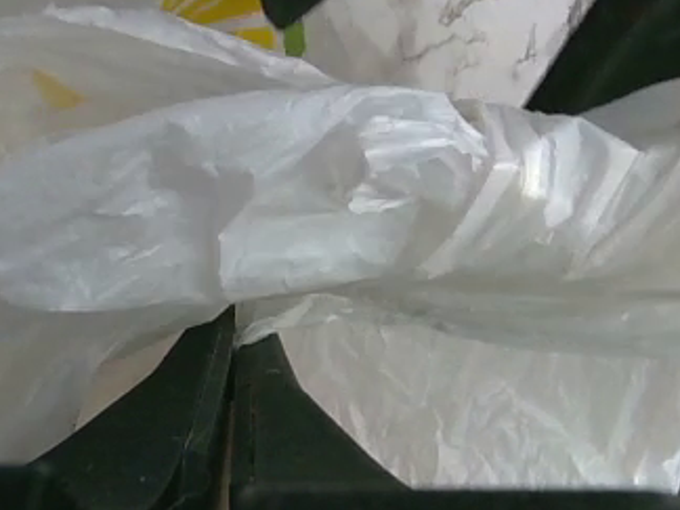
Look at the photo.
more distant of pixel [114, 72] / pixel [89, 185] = pixel [114, 72]
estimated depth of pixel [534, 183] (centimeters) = 10.6
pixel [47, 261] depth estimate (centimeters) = 10.2
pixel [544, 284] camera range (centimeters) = 11.3
